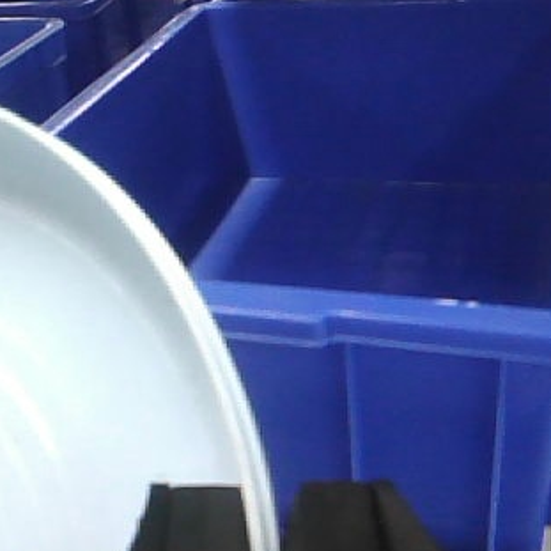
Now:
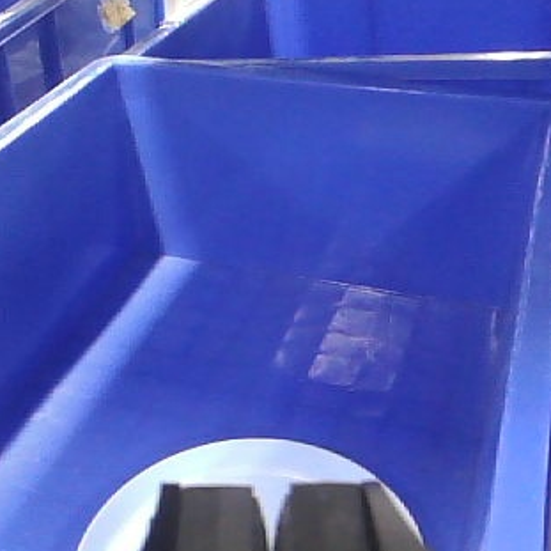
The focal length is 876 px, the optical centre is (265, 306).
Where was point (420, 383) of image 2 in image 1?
[487, 244]
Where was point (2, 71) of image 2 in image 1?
[101, 34]
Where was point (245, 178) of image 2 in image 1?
[319, 97]
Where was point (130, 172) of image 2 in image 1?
[219, 104]
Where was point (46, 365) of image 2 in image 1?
hidden
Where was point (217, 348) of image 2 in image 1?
[309, 237]
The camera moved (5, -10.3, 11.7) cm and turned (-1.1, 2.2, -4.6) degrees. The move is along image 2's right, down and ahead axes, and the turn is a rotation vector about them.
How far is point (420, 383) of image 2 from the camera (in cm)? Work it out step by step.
Match in image 1: (487, 244)
Lens distortion: small
Corrected for the turn = (487, 244) rotated by (1.1, -2.2, 4.6) degrees = (457, 244)
Disparity in y = 244 - 383 = -139 px
Pixels from centre = 244 - 306 = -62 px
Depth = (focal length × move down - pixels from centre × move ahead) / disparity = (876 × (-10.3) - (-62) × 11.7) / (-139) = (-9022.8 - (-725.4)) / (-139) = -8297.4 / (-139) = 59.7 cm
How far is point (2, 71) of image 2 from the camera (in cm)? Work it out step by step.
Match in image 1: (101, 34)
Lens distortion: small
Corrected for the turn = (101, 34) rotated by (1.1, -2.2, 4.6) degrees = (88, -1)
Disparity in x = 88 - 2 = 86 px
Pixels from centre = 88 - 265 = -177 px
Depth = (focal length × move right - pixels from centre × move ahead) / disparity = (876 × 5 - (-177) × 11.7) / 86 = (4380 - (-2070.9)) / 86 = 6450.9 / 86 = 75.0 cm
